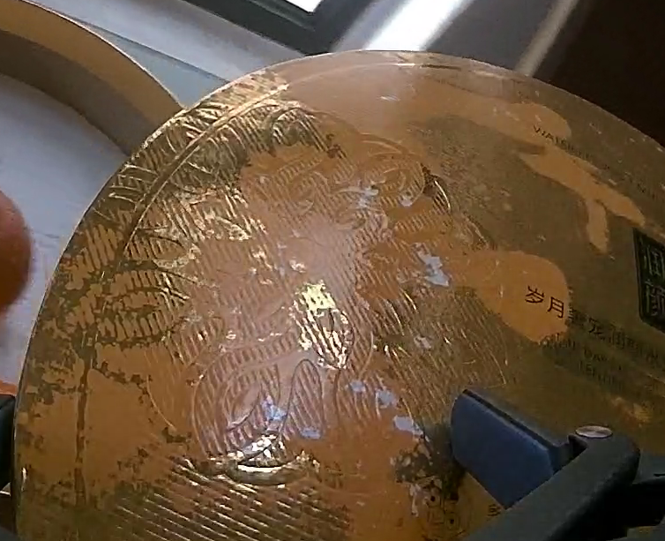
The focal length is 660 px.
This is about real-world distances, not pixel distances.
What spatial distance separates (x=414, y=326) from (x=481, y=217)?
4.4 cm

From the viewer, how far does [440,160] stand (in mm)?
185

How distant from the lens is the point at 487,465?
4.92 inches

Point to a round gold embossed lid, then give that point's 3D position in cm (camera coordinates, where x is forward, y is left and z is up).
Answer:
(419, 311), at (15.7, -2.1, -1.0)

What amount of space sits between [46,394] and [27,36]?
360mm

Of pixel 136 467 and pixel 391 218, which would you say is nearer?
pixel 136 467

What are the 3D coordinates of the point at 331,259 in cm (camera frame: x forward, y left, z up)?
(15.5, 0.0, 0.3)

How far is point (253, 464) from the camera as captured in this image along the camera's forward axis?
123 millimetres

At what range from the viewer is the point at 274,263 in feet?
0.489

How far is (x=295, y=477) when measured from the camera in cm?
12.4

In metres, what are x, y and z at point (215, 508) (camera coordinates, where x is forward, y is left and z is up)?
(0.115, 0.021, -0.045)

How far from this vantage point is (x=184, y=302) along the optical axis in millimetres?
136

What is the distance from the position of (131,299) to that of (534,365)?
9.9 cm

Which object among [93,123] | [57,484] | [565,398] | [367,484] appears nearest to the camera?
[57,484]

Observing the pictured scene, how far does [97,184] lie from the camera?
0.408 m

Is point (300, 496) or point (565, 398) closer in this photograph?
point (300, 496)

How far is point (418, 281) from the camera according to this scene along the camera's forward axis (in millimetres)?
161

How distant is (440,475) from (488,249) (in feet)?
0.216
